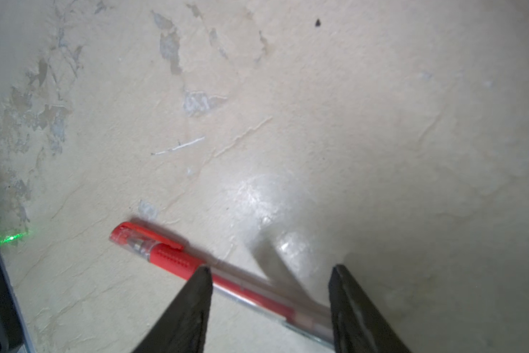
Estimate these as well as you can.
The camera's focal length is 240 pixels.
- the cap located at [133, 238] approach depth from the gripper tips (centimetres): 4.1
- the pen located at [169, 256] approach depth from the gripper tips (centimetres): 2.6
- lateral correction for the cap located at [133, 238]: left
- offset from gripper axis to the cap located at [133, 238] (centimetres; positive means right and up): -7.7, -2.1
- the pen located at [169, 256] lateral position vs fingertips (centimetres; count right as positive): -5.1
